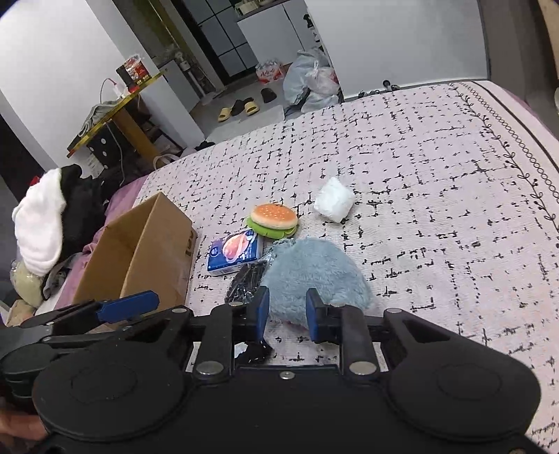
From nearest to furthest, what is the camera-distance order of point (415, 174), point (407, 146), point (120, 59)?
point (415, 174) → point (407, 146) → point (120, 59)

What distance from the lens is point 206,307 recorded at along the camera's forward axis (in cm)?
28.9

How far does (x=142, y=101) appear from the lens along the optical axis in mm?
1319

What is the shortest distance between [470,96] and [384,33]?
99.7 cm

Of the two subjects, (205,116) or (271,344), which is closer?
(271,344)

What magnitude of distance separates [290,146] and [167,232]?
267 millimetres

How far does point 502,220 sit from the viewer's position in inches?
8.13

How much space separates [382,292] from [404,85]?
4.539ft

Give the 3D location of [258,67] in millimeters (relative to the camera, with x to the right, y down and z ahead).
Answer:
(-279, -1595, 2166)

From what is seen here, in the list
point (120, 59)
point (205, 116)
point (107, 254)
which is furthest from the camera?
point (205, 116)

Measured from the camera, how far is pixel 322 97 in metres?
1.357

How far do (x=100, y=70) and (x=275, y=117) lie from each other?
1.304 m

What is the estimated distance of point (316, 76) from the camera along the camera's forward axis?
128.6cm

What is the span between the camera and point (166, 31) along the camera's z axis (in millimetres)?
2200

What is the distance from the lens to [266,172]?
44.1cm

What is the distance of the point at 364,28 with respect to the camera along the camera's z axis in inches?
38.18

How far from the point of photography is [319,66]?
1.291 metres

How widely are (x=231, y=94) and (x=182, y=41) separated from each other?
1088 millimetres

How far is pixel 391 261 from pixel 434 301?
6.2cm

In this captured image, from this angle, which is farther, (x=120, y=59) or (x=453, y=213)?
(x=120, y=59)

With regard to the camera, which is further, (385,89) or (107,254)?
(385,89)

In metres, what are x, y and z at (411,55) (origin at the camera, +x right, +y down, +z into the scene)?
(0.655, -0.923, 1.024)

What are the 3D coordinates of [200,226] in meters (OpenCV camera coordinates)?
(-0.143, -0.008, 0.417)
